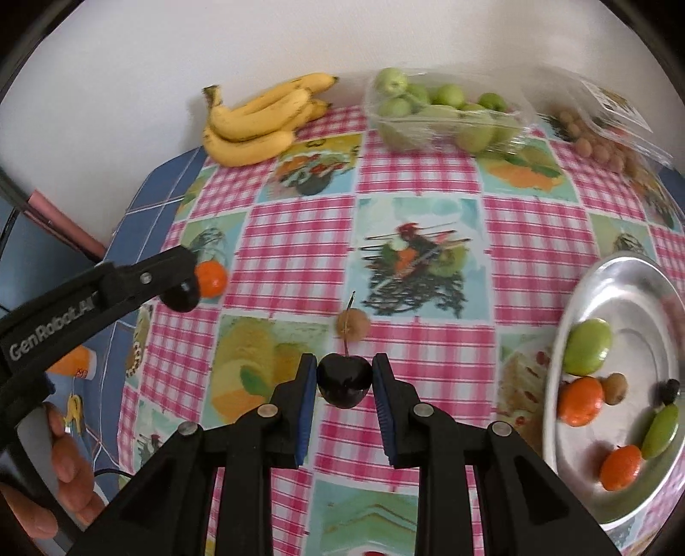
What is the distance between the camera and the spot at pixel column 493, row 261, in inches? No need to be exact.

8 inches

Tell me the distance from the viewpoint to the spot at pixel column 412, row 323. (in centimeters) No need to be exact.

19 centimeters

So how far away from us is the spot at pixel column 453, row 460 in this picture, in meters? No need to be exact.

0.05 meters

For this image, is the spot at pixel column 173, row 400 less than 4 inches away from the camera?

no

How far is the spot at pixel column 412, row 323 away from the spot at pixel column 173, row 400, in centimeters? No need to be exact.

26 centimeters

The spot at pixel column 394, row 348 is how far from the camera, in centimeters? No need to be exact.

19 centimeters

